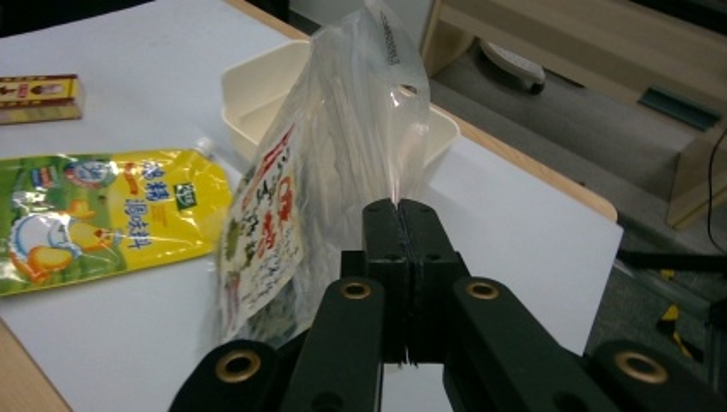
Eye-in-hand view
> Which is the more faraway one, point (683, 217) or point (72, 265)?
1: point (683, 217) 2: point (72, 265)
1
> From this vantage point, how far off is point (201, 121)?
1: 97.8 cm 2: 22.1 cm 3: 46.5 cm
3
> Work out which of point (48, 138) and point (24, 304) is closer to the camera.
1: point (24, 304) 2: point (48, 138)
1
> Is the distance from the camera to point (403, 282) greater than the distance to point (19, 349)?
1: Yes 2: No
2
